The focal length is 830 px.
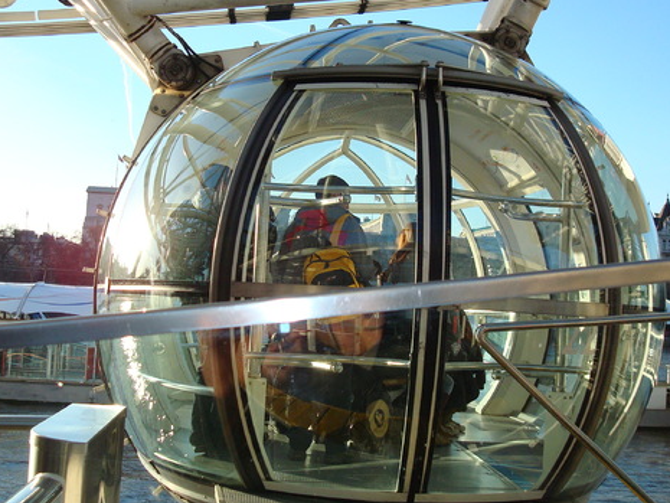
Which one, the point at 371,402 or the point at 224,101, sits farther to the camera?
the point at 224,101

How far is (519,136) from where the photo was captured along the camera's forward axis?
384 cm

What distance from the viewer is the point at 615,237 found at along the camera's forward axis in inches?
145

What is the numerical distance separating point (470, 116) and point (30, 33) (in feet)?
27.9

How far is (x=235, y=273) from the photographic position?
11.0 feet

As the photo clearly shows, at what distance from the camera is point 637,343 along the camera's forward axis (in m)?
3.69

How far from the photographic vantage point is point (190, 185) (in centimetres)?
368

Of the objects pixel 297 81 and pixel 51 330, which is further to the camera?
pixel 297 81

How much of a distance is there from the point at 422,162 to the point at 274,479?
1.43 meters

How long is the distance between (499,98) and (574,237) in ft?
2.32

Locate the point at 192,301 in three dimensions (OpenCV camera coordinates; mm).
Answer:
(-594, 210, 3452)

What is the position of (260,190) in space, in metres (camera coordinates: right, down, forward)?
(-0.31, -0.25, 3.45)

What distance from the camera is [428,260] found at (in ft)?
10.5

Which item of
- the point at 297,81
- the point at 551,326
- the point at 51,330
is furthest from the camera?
the point at 297,81

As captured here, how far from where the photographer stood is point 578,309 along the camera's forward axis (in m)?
3.42

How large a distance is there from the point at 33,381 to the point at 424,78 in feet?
80.2

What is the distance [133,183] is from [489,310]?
188cm

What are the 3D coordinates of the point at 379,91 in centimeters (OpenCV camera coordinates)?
(19, -69, 357)

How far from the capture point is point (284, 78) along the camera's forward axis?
370 centimetres

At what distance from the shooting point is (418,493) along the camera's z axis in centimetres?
328

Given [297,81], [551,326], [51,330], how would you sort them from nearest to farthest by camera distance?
[51,330], [551,326], [297,81]

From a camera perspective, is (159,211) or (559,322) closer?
(559,322)

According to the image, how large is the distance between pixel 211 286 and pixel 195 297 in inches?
4.4
